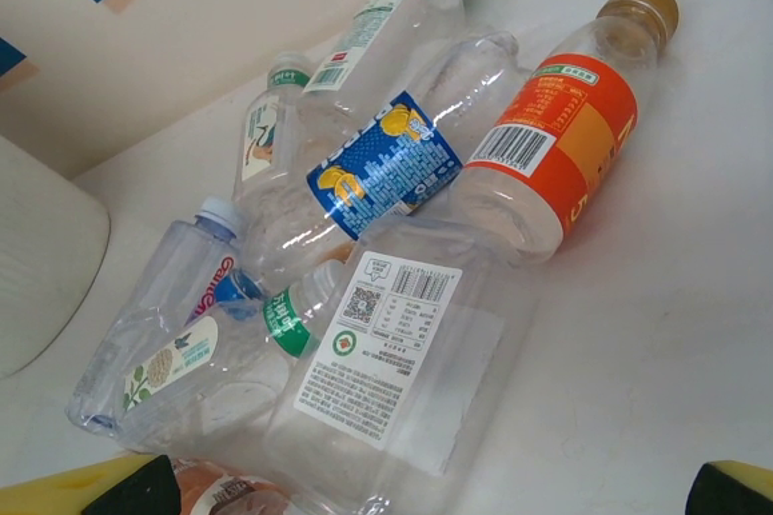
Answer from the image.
Loading items starting from the right side of the image, is the tan cap located at (645,4) loaded before or after the blue-labelled bottle located at (389,164)? -> before
If someone meant to list the tan cap located at (645,4) and the blue-labelled bottle located at (389,164) from right to left but mistakenly went left to right, which would they name first, the blue-labelled bottle located at (389,164) or the tan cap located at (645,4)? -> the blue-labelled bottle
